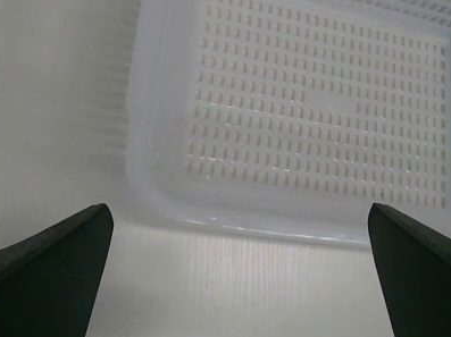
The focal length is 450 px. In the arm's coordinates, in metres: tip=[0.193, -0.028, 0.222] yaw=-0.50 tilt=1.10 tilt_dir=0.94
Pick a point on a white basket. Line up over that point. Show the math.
White basket: pixel (348, 51)
Going straight down, the gripper lands at: (191, 228)
Offset right in the image ~ 0.159 m
Offset up in the image ~ 0.172 m
Image right, in the arm's axes = (cos(yaw), sin(yaw)) = (cos(-0.50), sin(-0.50)) = (0.878, -0.479)
Image up, in the arm's axes = (-sin(yaw), cos(yaw)) = (0.479, 0.878)
Move = offset right * image right + offset up * image up = 0.159 * (0.878, -0.479) + 0.172 * (0.479, 0.878) = (0.222, 0.075) m
Goal = tip + move = (0.193, -0.028) + (0.222, 0.075) = (0.415, 0.047) m
Distance to move = sqrt(0.222**2 + 0.075**2) = 0.234 m
Lined up to begin with (within 0.02 m)? 0.234 >= 0.02, so no
